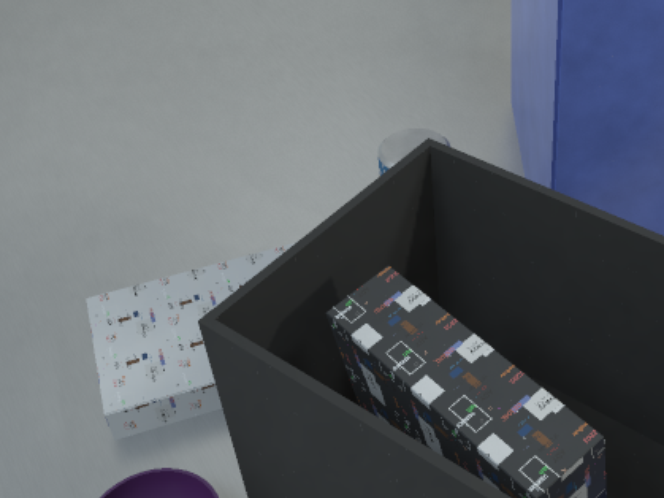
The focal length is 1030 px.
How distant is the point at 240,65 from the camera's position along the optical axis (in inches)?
55.02

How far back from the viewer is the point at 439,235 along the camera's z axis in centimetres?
90.7

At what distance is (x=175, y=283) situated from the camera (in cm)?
103.3

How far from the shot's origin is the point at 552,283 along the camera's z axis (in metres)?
0.837

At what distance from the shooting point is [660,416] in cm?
83.8

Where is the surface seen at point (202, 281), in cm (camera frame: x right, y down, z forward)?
(-12.7, 3.2, 103.0)

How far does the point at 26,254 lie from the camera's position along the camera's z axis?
1.147 metres

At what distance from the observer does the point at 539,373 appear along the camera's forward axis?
0.920 meters

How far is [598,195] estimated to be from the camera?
91.6 centimetres

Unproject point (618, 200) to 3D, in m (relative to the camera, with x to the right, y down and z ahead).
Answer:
(0.260, -0.044, 0.919)

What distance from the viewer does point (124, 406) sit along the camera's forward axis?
0.919 m

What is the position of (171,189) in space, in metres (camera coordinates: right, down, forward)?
(-0.183, -0.068, 1.207)
